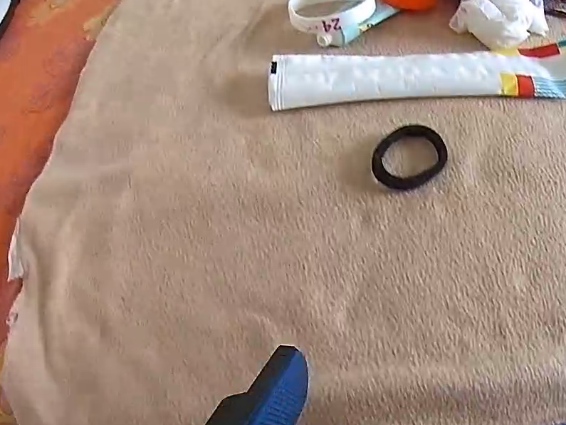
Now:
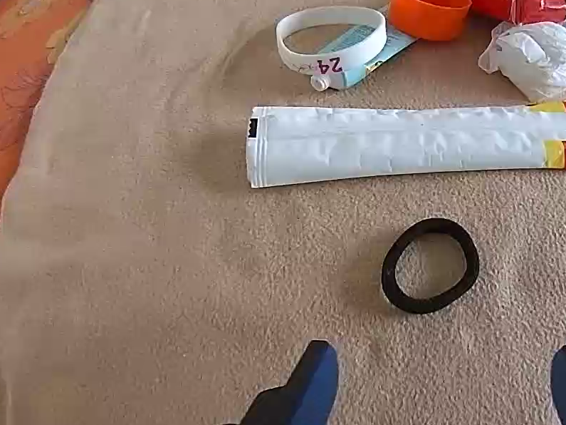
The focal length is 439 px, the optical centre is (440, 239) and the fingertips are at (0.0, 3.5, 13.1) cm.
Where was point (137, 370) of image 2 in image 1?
[174, 243]
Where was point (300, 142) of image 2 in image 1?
[310, 75]
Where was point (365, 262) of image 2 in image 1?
[359, 156]
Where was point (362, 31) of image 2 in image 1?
[356, 2]
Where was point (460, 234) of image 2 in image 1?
[433, 136]
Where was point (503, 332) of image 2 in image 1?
[469, 207]
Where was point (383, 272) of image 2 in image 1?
[373, 161]
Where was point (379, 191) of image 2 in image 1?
[370, 110]
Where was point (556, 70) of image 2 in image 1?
[511, 25]
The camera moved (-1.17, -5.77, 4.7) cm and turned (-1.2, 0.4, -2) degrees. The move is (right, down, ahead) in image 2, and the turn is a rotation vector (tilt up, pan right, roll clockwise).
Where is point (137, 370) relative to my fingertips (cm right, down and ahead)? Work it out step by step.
In image 1: (174, 243)
Lens distortion: too large to triangulate
Depth ≈ 13.5 cm
Right of the camera ≈ -11.7 cm
Down from the camera ≈ 5.1 cm
Offset = (right, down, depth) − fingertips = (-11.7, 5.1, 13.5) − (0.0, 3.5, 13.1) = (-11.7, 1.6, 0.4) cm
If I closed now, would that point be between the fingertips? no
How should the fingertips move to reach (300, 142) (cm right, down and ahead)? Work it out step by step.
In image 1: (310, 75)
Lens distortion: too large to triangulate
Depth ≈ 17.8 cm
Right of the camera ≈ -6.0 cm
Down from the camera ≈ -4.2 cm
Offset = (right, down, depth) − fingertips = (-6.0, -4.2, 17.8) − (0.0, 3.5, 13.1) = (-6.0, -7.7, 4.7) cm
If I closed now, would that point be between the fingertips? no
